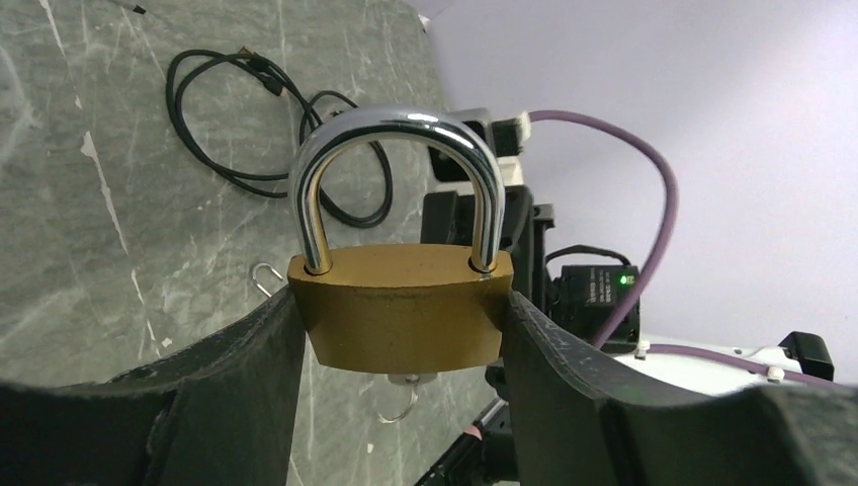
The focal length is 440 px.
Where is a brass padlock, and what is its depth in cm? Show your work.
Location: (403, 303)
Endpoints: (300, 237), (498, 243)
Apparent span = √((498 − 300)² + (243 − 237)²) = 198 px
Real span ≈ 5.3 cm
Distance = focal length × real span / apparent span = 440 × 5.3 / 198 = 11.8 cm
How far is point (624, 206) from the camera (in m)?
0.742
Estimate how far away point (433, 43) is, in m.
0.889
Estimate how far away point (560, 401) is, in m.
0.083
